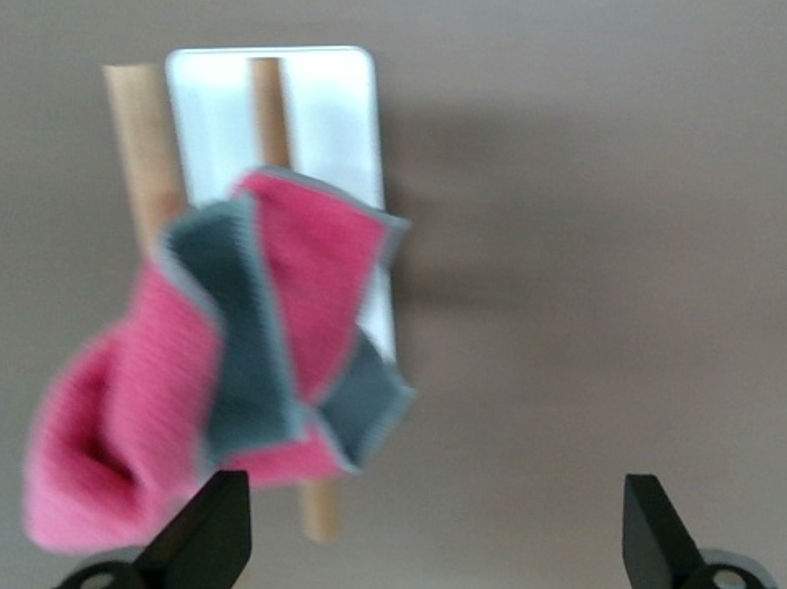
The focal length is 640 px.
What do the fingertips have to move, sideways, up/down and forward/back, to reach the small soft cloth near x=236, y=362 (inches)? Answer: left 3.1 inches, up 0.5 inches, forward 2.8 inches
